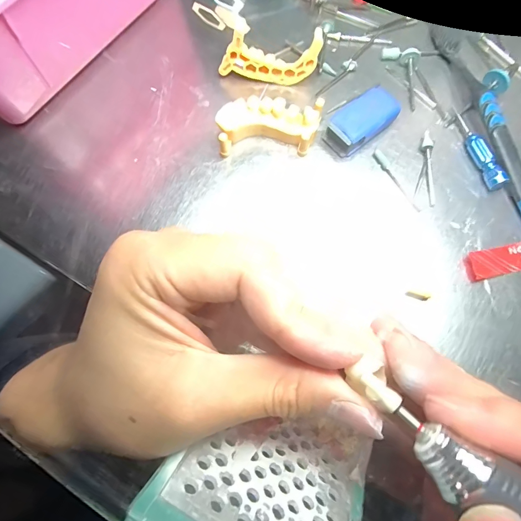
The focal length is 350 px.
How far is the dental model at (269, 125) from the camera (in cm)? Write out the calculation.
Opposite edges: (215, 121), (321, 118)
Real size across the view ≈ 6.4 cm
Size in the image = √((321 - 215)² + (121 - 118)²) = 106 px
Distance = focal length × real size / size in the image = 350 × 6.4 / 106 = 21.1 cm
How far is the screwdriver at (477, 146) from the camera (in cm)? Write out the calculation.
Opposite edges: (454, 111), (498, 189)
Real size across the view ≈ 5.5 cm
Size in the image = √((498 - 454)² + (189 - 111)²) = 90 px
Distance = focal length × real size / size in the image = 350 × 5.5 / 90 = 21.4 cm
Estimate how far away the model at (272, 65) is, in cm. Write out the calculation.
Opposite edges: (224, 53), (318, 57)
Real size across the view ≈ 5.9 cm
Size in the image = √((318 - 224)² + (57 - 53)²) = 94 px
Distance = focal length × real size / size in the image = 350 × 5.9 / 94 = 22.0 cm
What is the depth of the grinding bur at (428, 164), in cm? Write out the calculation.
Opposite edges: (428, 130), (430, 206)
Real size across the view ≈ 4.6 cm
Size in the image = √((430 - 428)² + (206 - 130)²) = 76 px
Distance = focal length × real size / size in the image = 350 × 4.6 / 76 = 21.2 cm
